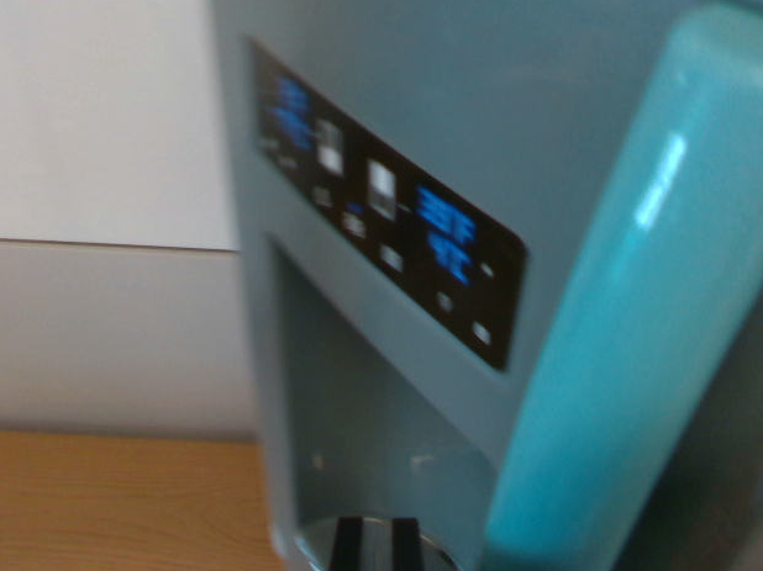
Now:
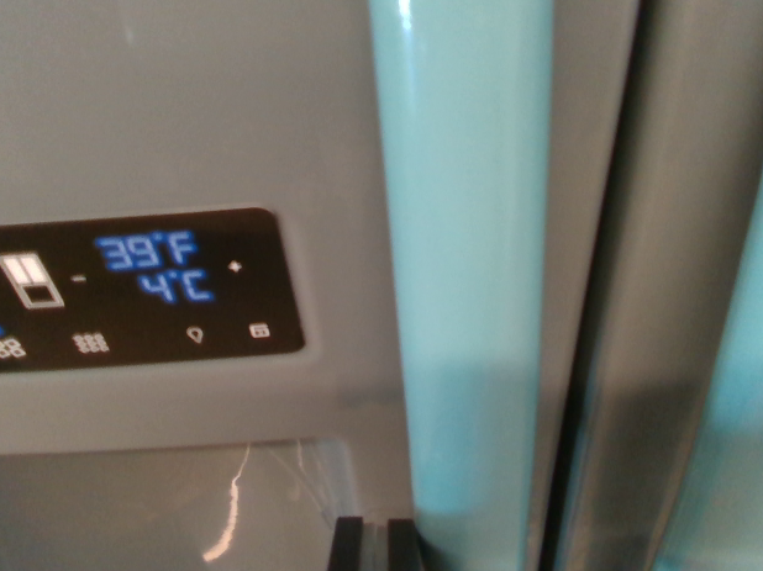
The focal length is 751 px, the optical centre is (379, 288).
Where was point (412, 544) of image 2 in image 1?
on the gripper
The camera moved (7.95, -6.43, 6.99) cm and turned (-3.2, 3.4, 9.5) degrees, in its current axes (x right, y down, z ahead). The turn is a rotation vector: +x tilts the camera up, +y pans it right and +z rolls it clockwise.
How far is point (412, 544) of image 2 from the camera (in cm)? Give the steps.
In image 1: it moves with the camera, so can't triangulate
Depth ≈ 13.4 cm
